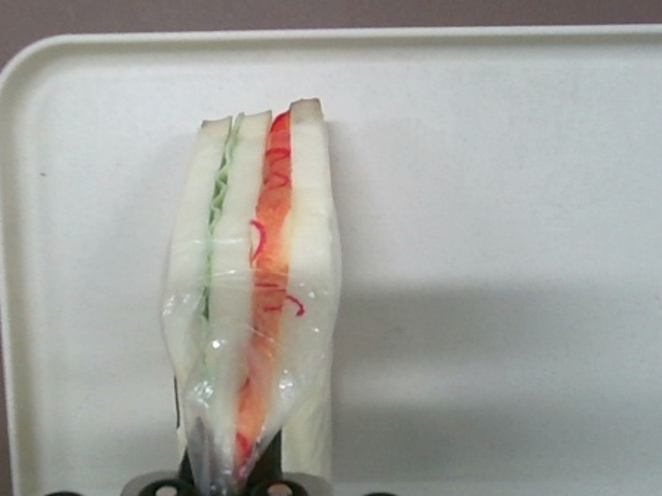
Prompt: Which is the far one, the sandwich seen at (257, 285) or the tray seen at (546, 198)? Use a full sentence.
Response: Of the sandwich seen at (257, 285) and the tray seen at (546, 198), the one farther from the camera is the tray.

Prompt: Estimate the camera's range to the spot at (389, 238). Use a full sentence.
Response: The distance from the camera to the spot at (389, 238) is 239 mm.

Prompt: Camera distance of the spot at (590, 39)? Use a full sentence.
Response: The depth of the spot at (590, 39) is 236 mm.

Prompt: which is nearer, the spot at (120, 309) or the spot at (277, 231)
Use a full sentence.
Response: When the spot at (120, 309) and the spot at (277, 231) are compared by distance to the camera, the closer is the spot at (277, 231).

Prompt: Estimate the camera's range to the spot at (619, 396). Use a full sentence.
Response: The camera sees the spot at (619, 396) at a depth of 250 mm.

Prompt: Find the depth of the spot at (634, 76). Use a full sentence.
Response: From the lens, the spot at (634, 76) is about 240 mm away.

